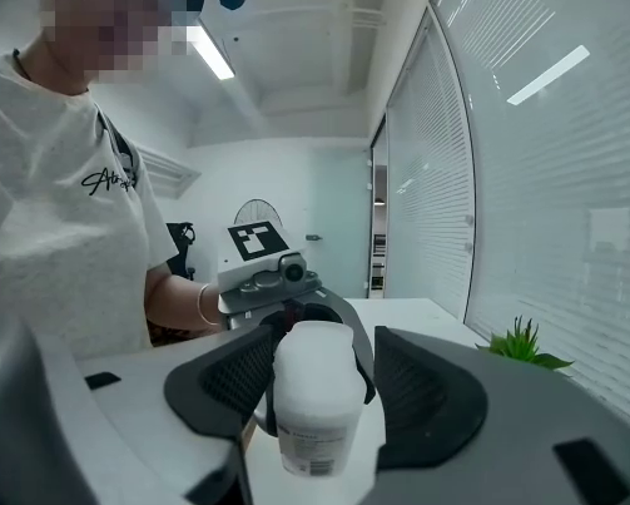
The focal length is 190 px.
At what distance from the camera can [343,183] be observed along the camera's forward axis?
7.995ft

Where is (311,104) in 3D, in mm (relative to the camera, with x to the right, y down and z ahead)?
(-79, -2238, 2398)

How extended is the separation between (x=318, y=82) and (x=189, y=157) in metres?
2.463

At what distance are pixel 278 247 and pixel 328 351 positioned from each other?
0.387 ft

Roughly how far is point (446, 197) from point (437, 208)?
0.088 meters

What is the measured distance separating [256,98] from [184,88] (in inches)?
45.93

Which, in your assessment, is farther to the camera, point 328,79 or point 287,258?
point 328,79

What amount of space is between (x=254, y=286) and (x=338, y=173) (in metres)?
2.546

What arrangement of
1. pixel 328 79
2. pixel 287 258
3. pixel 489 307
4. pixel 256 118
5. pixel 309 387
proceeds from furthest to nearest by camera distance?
pixel 256 118, pixel 328 79, pixel 489 307, pixel 287 258, pixel 309 387

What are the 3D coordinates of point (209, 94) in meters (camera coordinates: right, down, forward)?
(-1.736, -2.488, 2.253)

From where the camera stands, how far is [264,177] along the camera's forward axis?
8.457 feet

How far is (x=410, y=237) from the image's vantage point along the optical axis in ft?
3.624

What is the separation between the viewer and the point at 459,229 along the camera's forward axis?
0.614 meters

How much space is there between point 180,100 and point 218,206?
1.933 m

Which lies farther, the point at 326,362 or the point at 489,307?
the point at 489,307

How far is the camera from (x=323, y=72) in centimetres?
204.1

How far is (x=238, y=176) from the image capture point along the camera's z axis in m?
2.623

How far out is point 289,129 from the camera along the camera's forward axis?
2.473 meters

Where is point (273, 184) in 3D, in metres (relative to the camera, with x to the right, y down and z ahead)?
(-0.597, -0.957, 2.572)

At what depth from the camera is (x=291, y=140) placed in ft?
8.149

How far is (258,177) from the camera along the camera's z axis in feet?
8.492

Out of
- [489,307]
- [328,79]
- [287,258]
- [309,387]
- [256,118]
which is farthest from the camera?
[256,118]
